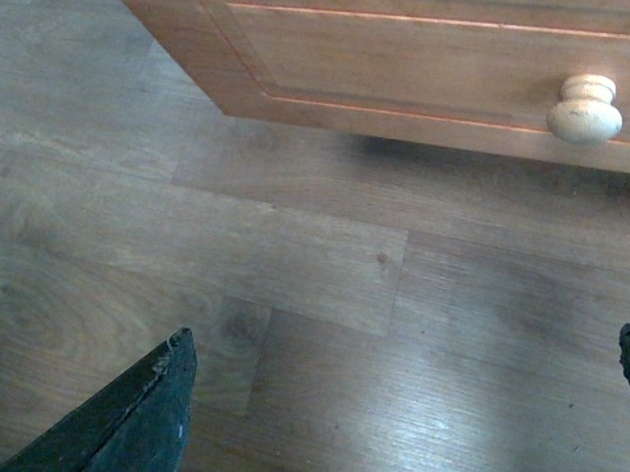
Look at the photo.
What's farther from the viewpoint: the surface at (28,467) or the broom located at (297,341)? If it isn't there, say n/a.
n/a
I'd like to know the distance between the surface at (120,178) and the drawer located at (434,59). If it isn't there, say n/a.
53.0 centimetres
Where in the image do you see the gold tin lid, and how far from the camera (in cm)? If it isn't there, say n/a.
n/a
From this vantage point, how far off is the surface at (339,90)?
23.4 centimetres
